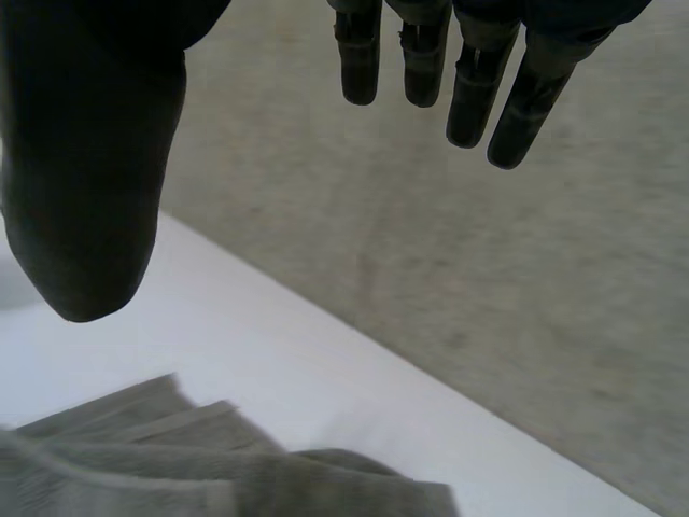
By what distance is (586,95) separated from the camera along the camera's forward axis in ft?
1.811

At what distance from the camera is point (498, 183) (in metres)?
0.608

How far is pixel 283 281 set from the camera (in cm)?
77.7

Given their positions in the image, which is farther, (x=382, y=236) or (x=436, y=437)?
(x=382, y=236)

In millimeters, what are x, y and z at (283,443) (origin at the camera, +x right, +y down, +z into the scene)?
(-57, 189, 424)

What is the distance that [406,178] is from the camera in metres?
0.665

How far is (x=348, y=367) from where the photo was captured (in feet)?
1.996

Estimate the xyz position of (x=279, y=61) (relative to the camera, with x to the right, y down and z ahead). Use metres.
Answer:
(-0.108, -0.339, 0.741)

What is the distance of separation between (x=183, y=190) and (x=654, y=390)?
2.799 feet

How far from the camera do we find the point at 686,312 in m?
0.528

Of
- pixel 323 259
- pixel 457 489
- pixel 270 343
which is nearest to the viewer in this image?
pixel 457 489

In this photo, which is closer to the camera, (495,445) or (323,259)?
(495,445)

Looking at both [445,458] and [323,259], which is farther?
[323,259]

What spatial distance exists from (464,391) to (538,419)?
109 mm

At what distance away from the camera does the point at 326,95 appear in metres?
0.709

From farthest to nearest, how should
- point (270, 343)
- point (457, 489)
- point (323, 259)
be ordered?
point (323, 259)
point (270, 343)
point (457, 489)

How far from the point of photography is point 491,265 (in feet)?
2.042

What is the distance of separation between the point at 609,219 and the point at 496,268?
15.7cm

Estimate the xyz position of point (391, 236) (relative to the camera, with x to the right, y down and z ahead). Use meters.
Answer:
(0.081, -0.030, 0.684)

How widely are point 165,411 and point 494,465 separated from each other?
15.89 inches

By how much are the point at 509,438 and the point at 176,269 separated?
556mm

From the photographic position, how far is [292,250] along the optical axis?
76.6 cm

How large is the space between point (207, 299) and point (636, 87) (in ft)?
2.088
